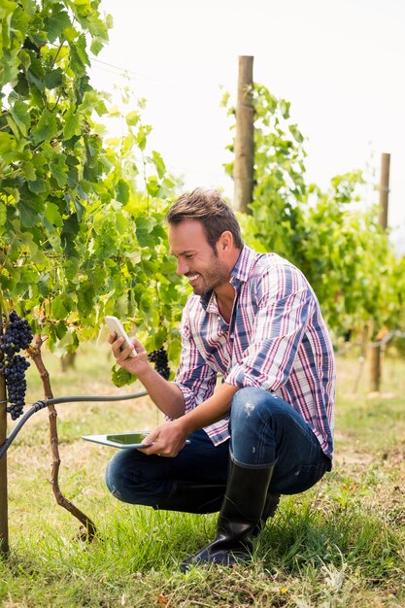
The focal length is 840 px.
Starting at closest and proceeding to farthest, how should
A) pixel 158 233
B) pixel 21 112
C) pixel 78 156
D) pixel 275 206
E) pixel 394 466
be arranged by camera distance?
pixel 21 112
pixel 78 156
pixel 158 233
pixel 394 466
pixel 275 206

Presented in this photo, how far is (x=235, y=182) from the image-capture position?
6.19m

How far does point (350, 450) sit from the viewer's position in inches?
229

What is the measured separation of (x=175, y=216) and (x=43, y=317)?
73 centimetres

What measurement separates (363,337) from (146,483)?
7.78 metres

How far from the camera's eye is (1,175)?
2.54 metres

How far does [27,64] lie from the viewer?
2.52 meters

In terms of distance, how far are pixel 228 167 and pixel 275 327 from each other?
149 inches

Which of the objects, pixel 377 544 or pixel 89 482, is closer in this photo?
pixel 377 544

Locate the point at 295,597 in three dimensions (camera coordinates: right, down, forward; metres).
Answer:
(0.28, 0.88, 2.53)

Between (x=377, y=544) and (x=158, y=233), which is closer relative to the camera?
(x=377, y=544)

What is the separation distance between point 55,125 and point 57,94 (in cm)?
20

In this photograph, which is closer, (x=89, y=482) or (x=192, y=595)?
(x=192, y=595)

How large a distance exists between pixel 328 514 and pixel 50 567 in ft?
3.70

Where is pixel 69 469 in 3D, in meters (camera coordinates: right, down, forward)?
(-0.76, 0.94, 4.80)

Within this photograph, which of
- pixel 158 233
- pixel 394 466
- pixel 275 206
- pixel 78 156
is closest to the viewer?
pixel 78 156

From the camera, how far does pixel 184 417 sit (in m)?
2.82

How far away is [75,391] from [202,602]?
5588 millimetres

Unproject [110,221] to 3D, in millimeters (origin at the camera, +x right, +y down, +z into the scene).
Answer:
(-368, -327, 3354)

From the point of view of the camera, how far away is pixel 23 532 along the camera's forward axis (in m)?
3.42

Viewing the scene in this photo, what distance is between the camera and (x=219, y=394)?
9.33 ft

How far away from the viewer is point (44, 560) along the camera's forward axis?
9.44 feet

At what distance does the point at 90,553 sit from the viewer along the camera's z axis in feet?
9.70
